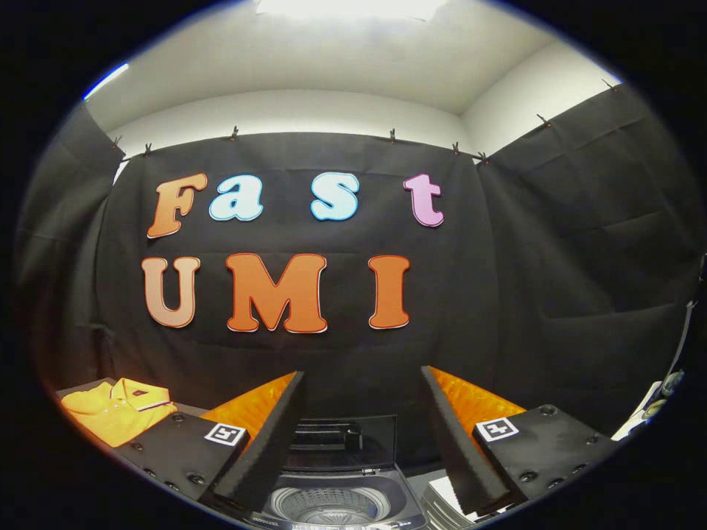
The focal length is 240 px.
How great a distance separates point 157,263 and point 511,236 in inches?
62.69

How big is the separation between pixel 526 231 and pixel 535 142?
580mm

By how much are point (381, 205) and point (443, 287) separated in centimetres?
47.3

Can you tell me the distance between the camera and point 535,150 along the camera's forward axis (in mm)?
822

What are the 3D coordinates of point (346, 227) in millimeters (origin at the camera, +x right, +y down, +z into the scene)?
(-28, -170, 934)

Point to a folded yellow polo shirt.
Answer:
(115, 409)

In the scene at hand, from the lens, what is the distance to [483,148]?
168.9 centimetres

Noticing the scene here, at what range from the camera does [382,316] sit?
2.851 feet

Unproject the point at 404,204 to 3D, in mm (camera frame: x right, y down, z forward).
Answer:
(220, -305, 1005)

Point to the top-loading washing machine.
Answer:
[335,495]

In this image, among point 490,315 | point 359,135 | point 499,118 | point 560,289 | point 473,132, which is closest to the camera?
point 560,289

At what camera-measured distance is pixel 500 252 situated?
0.99 metres

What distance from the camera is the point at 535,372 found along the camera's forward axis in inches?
27.27

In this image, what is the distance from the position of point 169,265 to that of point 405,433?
129.0 cm

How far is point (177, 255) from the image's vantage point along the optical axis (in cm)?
80.8

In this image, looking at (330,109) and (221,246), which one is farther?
(330,109)

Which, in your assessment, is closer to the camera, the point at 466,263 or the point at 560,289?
the point at 560,289

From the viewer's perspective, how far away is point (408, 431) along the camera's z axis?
78.0 cm

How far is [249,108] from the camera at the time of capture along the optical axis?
1499mm
